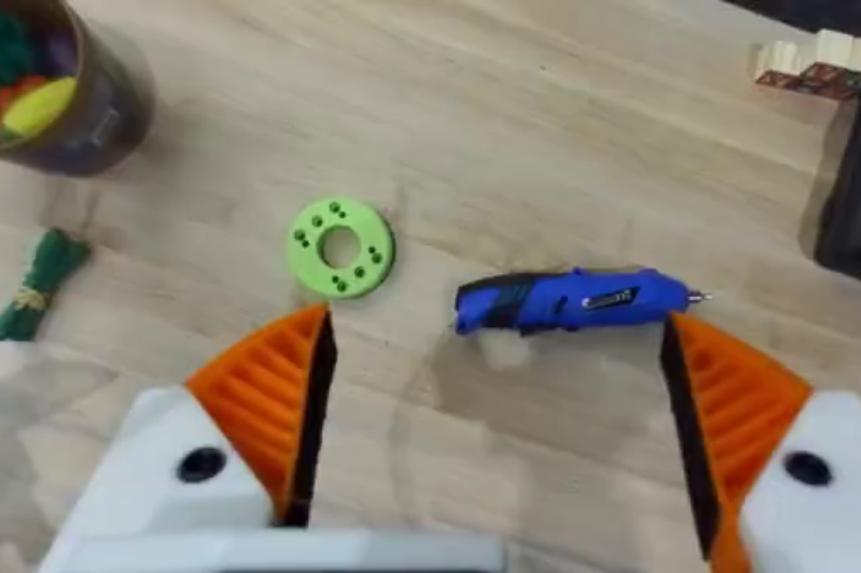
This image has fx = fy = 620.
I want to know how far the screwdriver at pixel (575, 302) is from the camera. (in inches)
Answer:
20.5 in
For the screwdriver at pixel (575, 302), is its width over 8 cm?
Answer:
No
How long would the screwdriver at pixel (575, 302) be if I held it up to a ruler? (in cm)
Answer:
20.5 cm
